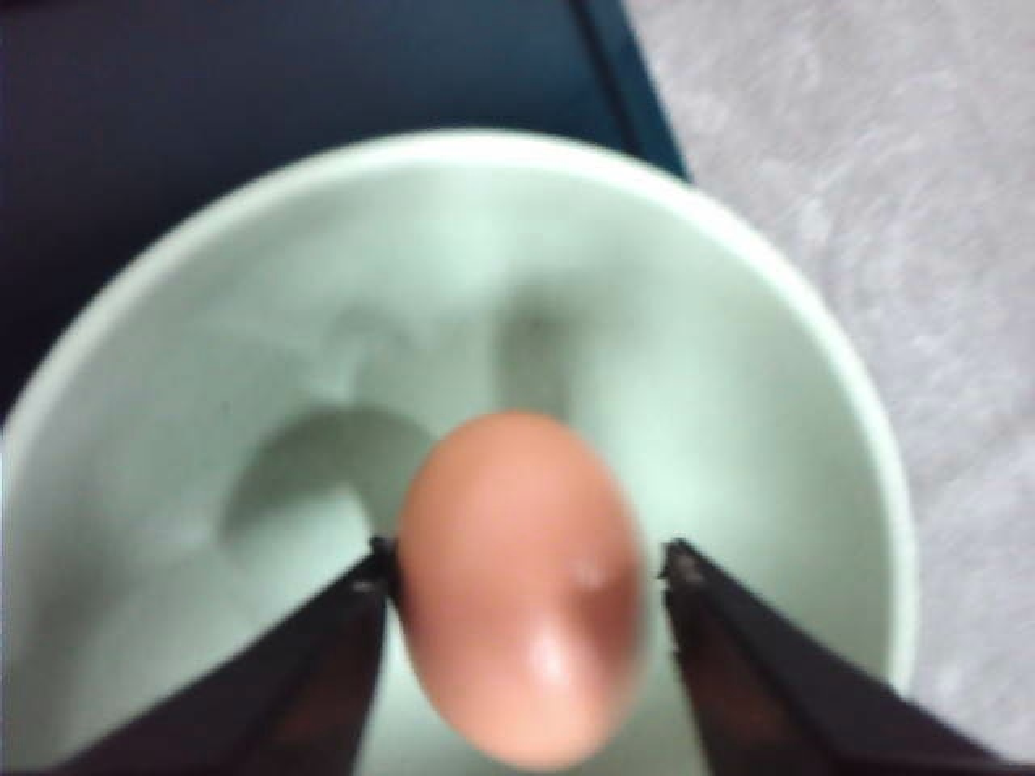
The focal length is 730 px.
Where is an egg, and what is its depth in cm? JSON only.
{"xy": [519, 548], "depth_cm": 10.6}
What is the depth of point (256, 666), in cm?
8.5
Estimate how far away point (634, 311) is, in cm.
13.3
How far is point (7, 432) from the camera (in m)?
0.082
